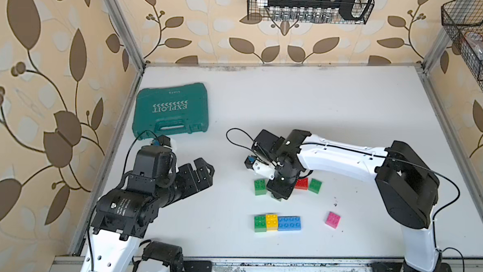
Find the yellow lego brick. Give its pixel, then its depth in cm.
(272, 219), 81.6 cm
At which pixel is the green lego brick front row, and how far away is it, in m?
(260, 221), 0.814 m
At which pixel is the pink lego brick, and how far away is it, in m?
(332, 220), 0.830 m
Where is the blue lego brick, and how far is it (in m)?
(284, 223), 0.830 m
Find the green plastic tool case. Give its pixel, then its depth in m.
(184, 109), 1.032 m
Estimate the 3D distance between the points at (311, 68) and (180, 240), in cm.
77.5
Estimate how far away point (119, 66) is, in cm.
115.0
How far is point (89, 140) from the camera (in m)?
0.934
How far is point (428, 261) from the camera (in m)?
0.609
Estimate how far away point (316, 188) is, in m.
0.898
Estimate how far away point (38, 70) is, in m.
0.725
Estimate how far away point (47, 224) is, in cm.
75.8
